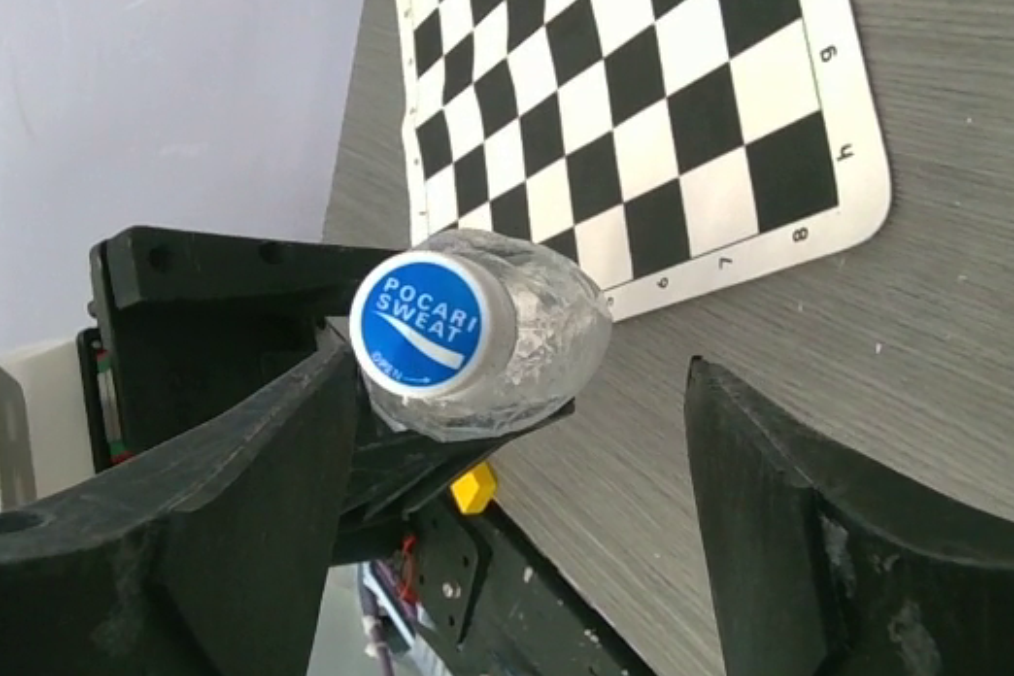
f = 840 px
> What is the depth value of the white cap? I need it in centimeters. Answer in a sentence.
The camera's distance to the white cap comes out to 16.3 cm.
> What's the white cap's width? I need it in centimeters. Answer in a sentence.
The white cap has a width of 3.3 cm.
